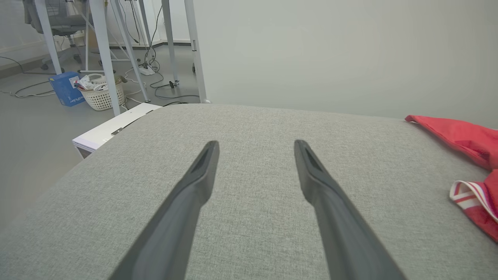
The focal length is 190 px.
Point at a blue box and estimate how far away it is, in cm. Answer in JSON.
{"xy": [70, 95], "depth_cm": 123.4}
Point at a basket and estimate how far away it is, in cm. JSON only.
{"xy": [97, 97], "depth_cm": 115.6}
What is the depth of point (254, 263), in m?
0.17
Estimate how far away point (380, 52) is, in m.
0.51
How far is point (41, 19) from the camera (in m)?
1.08
